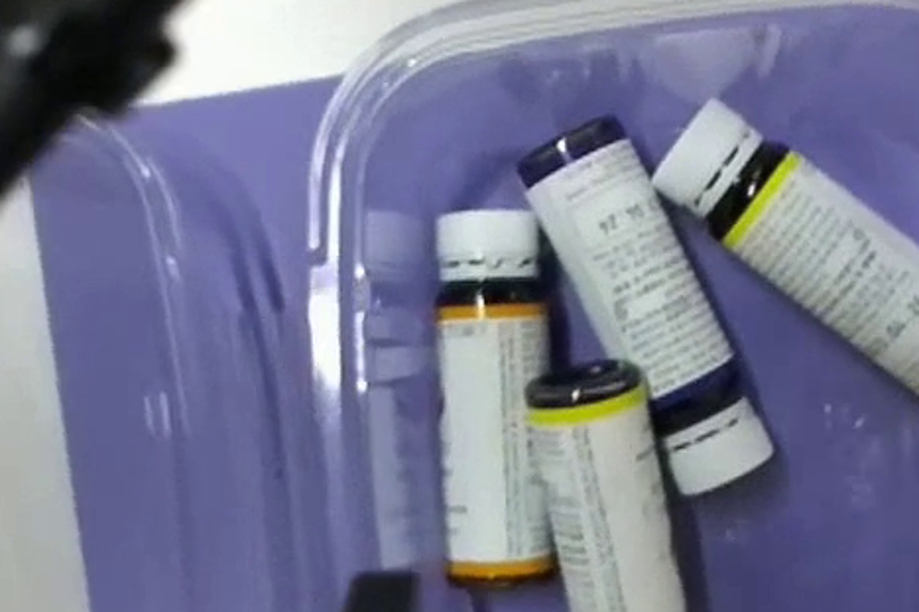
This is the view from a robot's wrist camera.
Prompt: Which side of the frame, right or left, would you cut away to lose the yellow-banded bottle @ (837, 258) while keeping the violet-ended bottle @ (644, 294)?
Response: right

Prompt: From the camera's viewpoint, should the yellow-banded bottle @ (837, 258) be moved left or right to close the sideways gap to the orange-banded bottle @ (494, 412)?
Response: left

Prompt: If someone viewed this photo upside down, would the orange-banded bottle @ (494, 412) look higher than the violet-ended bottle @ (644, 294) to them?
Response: yes

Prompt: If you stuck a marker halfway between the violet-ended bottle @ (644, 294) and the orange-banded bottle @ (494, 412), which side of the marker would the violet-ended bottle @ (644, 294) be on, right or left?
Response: right

